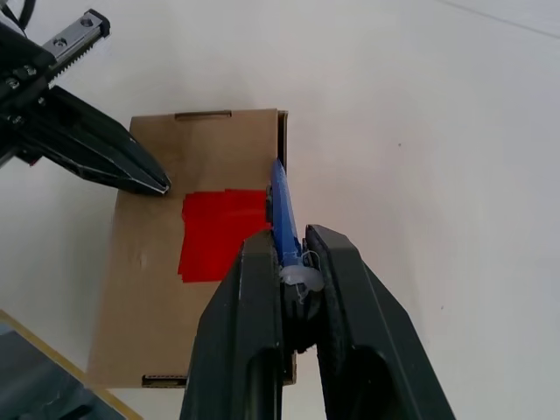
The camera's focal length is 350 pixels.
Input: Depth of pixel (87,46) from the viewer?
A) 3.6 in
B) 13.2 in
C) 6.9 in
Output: C
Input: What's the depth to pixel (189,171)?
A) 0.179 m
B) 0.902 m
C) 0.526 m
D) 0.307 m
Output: A
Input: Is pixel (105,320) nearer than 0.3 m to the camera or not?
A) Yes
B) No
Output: A
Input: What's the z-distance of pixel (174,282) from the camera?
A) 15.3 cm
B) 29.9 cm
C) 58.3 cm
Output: A
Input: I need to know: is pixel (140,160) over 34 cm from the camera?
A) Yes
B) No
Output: B
